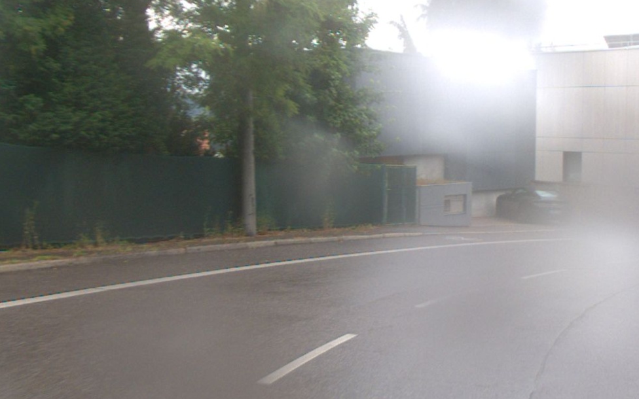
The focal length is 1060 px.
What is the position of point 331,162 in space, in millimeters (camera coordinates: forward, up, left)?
(27915, 922, -325)

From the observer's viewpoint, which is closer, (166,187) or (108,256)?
(108,256)

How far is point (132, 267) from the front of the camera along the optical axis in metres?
17.5

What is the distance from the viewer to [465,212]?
34.5m

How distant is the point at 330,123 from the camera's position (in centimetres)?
2770

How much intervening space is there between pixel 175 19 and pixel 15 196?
717 cm

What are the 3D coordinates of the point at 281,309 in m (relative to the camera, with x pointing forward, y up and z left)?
(13.00, -1.28, 0.45)

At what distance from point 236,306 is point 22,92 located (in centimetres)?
829

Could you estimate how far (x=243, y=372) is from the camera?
28.6ft

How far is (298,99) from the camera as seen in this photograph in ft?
91.0

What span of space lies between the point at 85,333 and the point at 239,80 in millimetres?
14867

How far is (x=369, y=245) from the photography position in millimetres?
24858

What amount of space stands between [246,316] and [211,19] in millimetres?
9645

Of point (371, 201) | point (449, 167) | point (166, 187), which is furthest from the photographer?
point (449, 167)

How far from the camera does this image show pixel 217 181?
24604 millimetres

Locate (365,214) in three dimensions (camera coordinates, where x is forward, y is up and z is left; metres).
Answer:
(30.50, -0.43, -1.33)

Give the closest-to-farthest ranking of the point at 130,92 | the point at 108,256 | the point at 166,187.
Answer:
the point at 108,256
the point at 130,92
the point at 166,187

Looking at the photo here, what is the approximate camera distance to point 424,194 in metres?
32.9

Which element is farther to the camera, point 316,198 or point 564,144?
point 564,144

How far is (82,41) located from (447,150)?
72.3 feet

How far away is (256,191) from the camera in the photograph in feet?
83.8

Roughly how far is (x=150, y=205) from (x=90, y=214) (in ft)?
6.68

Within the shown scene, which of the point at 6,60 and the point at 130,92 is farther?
the point at 130,92
